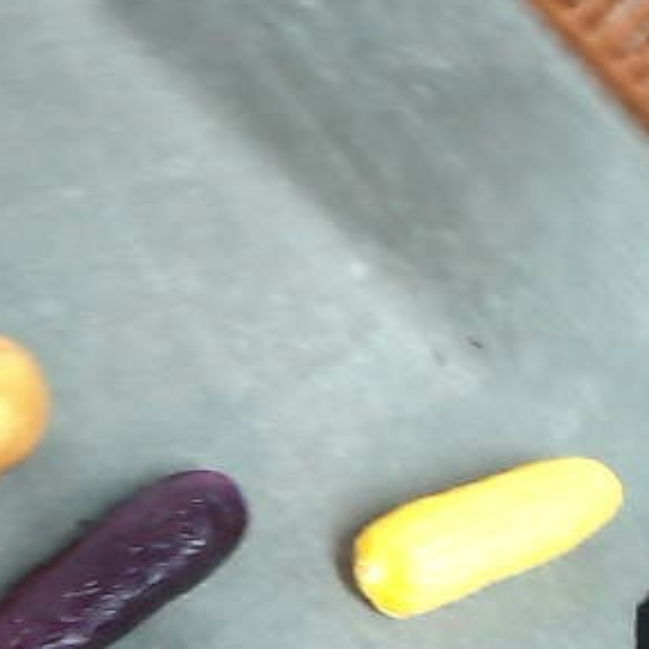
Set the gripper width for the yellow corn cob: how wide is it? About 3.8 cm across.
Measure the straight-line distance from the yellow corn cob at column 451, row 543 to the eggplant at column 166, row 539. Just about 10.9 cm.
